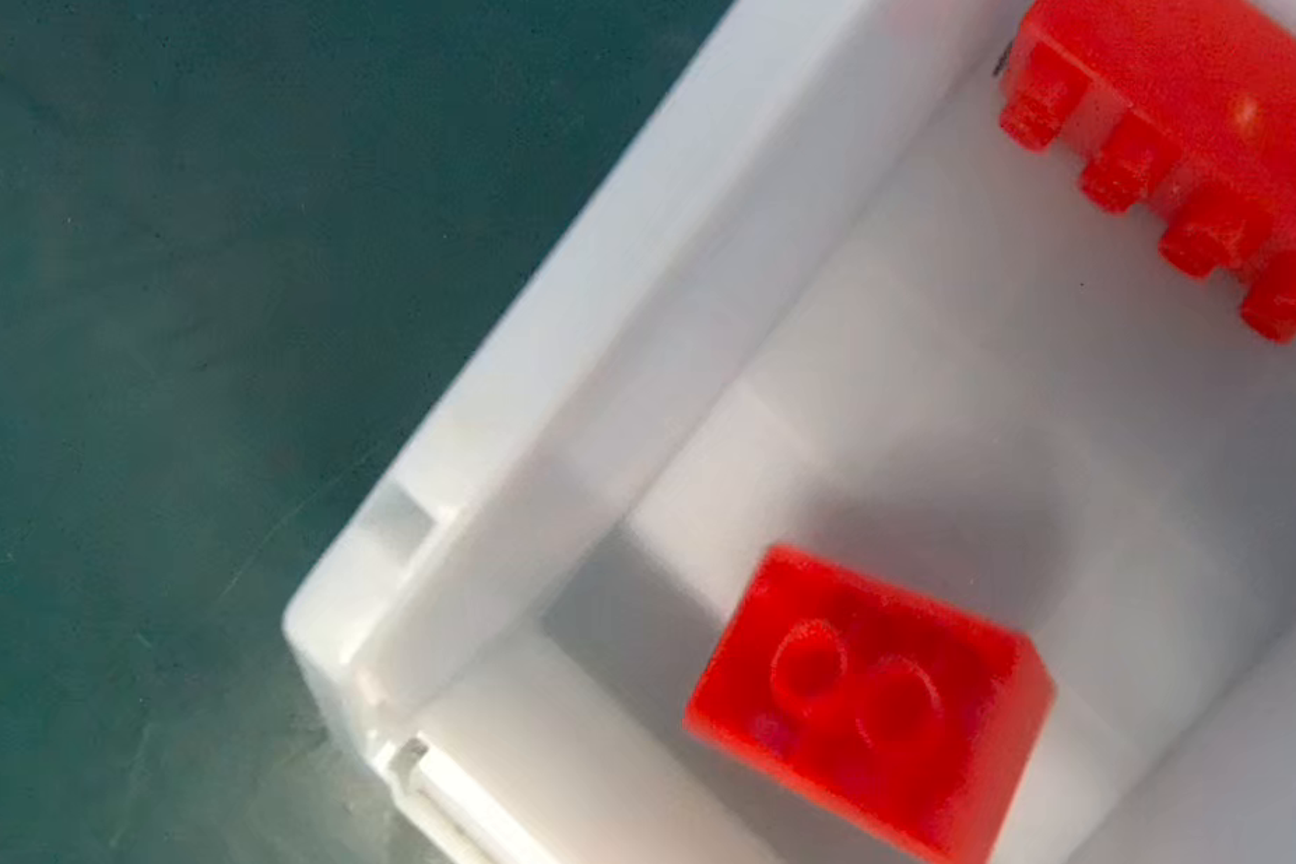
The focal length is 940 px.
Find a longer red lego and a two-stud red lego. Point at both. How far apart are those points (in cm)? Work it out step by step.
Longer red lego: pixel (1242, 122), depth: about 12.9 cm
Two-stud red lego: pixel (864, 712), depth: about 13.2 cm
Offset across the image: about 9.2 cm
Depth offset = 13.2 - 12.9 = 0.3 cm
Distance = sqrt(offset across the image^2 + depth offset^2) = sqrt(9.2^2 + 0.3^2) = 9.2 cm
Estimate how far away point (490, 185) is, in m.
0.178
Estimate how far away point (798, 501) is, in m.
0.171
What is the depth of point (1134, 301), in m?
0.161
